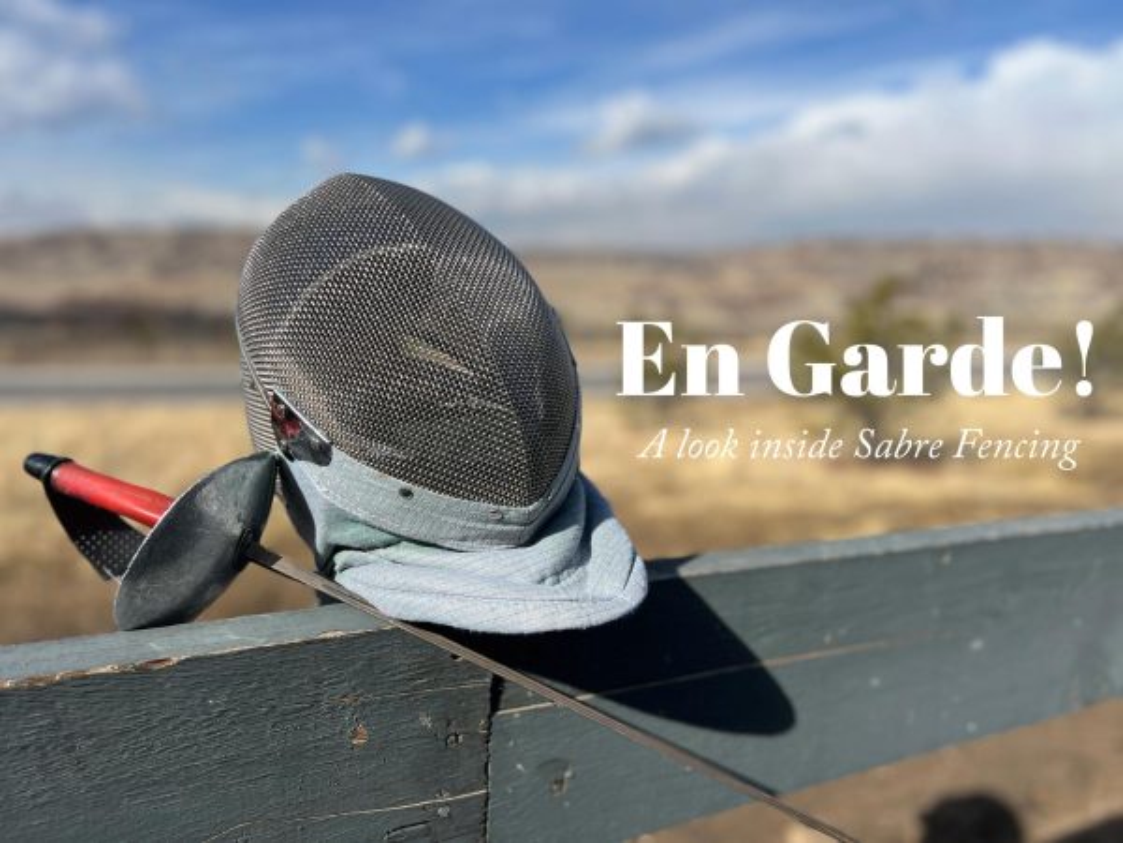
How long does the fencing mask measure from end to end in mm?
341 millimetres.

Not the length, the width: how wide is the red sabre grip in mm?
23 millimetres.

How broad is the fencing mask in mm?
223 millimetres.

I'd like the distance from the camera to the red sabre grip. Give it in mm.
1210 millimetres.

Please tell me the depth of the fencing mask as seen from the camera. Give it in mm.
1152 millimetres.

